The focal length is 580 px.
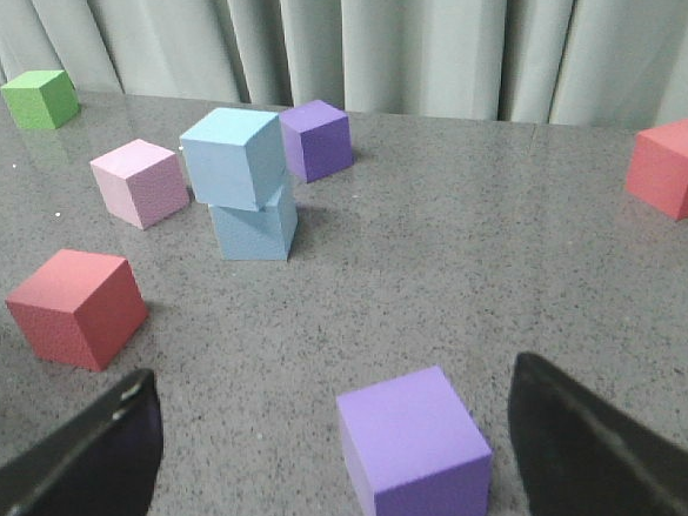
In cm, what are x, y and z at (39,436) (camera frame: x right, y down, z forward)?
(-20.1, 11.8, 38.2)

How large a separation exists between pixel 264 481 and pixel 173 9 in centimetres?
64.6

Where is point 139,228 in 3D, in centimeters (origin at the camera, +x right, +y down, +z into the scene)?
(-20.3, -2.9, 57.0)

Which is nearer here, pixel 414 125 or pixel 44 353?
pixel 44 353

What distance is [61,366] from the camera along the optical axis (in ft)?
1.415

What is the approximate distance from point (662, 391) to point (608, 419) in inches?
13.12

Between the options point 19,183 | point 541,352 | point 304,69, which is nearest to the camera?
point 541,352

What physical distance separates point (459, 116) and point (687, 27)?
0.252m

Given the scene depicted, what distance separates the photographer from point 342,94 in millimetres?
808

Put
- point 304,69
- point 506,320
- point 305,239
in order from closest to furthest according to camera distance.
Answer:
point 506,320 < point 305,239 < point 304,69

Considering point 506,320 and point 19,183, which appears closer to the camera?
point 506,320

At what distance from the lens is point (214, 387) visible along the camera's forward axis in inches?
15.93

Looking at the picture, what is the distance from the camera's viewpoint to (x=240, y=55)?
0.774 m

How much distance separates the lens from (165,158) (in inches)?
21.99

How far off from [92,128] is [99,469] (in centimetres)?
77.4

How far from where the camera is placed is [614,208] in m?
0.536

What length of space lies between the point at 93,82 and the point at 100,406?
89.8 cm

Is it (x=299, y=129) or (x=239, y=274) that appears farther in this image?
(x=299, y=129)

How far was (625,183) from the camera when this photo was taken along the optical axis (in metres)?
0.558

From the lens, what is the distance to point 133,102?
83.5cm

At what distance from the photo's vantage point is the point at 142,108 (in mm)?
812

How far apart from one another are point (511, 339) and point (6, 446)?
34.8cm

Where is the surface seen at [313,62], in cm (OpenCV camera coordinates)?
(-4.1, -25.9, 76.4)
